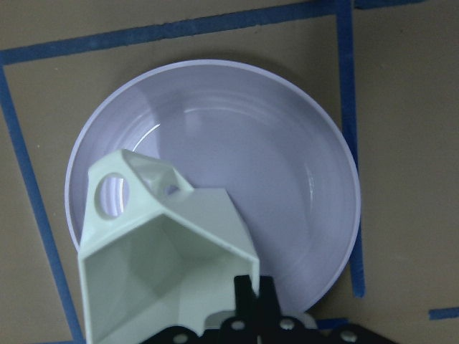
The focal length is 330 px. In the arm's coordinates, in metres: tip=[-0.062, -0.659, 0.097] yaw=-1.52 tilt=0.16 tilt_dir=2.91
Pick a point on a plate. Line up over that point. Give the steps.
Plate: pixel (239, 130)
Going straight down, the gripper lands at: (253, 220)
Error right in the image ≈ -0.010 m
Error up in the image ≈ 0.067 m
Image right, in the arm's axes = (cos(yaw), sin(yaw)) = (cos(-1.52), sin(-1.52)) = (0.051, -0.999)
Image up, in the arm's axes = (-sin(yaw), cos(yaw)) = (0.999, 0.051)
Move = error right × image right + error up × image up = -0.010 × (0.051, -0.999) + 0.067 × (0.999, 0.051) = (0.066, 0.013) m
New position = tip + move = (-0.062, -0.659) + (0.066, 0.013) = (0.004, -0.646) m
Length of the move = √(0.066² + 0.013²) = 0.067 m
Lined up to begin with (within 0.02 m)? 0.067 ≥ 0.02, so no
